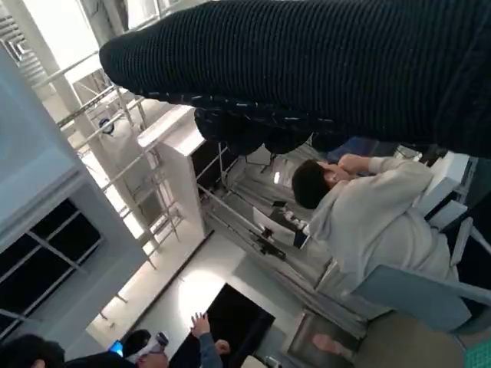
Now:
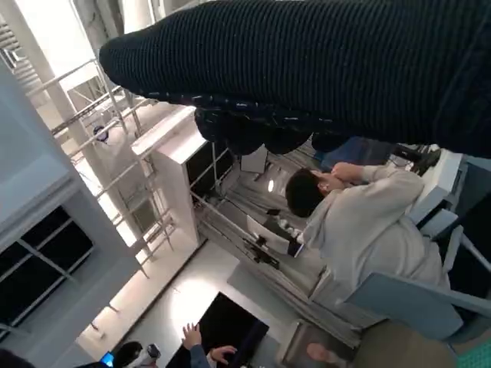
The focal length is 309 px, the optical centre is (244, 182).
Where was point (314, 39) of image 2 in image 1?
on the gripper
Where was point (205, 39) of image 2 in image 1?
moved
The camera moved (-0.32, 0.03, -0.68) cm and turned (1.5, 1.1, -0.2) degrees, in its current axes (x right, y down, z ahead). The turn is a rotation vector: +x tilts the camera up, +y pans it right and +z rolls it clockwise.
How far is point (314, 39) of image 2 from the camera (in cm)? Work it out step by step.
Same point in image 1: it moves with the camera, so can't triangulate
Estimated depth ≈ 6.5 cm
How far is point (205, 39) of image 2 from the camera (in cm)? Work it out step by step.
Same point in image 1: it moved, so can't triangulate
Estimated depth ≈ 7.5 cm
